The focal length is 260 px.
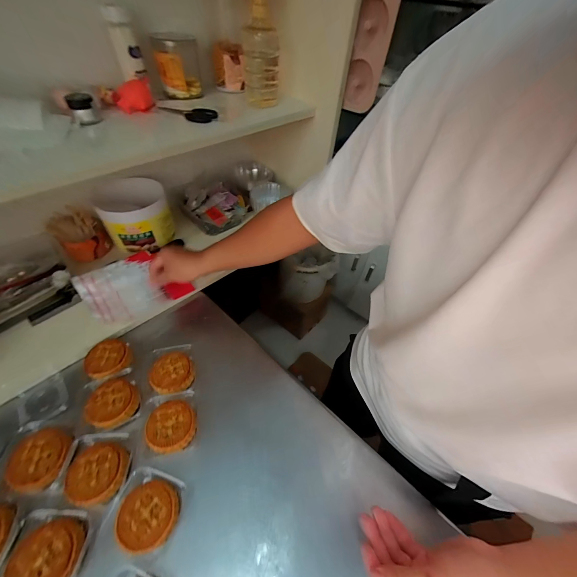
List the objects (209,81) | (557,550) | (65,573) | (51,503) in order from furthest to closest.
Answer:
(209,81) → (51,503) → (65,573) → (557,550)

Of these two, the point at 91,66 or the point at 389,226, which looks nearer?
the point at 389,226

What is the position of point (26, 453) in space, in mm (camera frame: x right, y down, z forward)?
(-349, 220, 348)

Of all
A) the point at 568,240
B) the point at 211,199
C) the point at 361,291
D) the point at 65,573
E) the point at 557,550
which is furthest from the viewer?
the point at 361,291

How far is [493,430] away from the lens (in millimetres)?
225

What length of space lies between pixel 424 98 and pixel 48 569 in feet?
1.879

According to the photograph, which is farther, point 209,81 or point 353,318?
point 353,318

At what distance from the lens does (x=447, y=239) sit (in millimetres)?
209

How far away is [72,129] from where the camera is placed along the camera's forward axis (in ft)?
1.354

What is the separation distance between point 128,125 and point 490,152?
0.531m

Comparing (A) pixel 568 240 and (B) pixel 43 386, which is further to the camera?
(B) pixel 43 386

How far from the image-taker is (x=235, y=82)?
590 millimetres

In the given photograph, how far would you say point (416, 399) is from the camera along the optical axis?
298 mm

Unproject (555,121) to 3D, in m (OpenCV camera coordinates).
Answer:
(0.141, -0.088, 0.138)

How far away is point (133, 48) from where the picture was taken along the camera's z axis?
450 mm

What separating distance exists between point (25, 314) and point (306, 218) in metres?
0.549

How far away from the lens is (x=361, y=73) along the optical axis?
51.8 centimetres

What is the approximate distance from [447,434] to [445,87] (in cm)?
30.9

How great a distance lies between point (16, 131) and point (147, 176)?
0.824ft

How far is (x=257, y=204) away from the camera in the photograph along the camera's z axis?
690 millimetres

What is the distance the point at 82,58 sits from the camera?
43.7 centimetres

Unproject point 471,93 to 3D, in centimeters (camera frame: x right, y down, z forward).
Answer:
(11.3, -12.1, 16.2)

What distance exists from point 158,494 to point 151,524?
28 millimetres
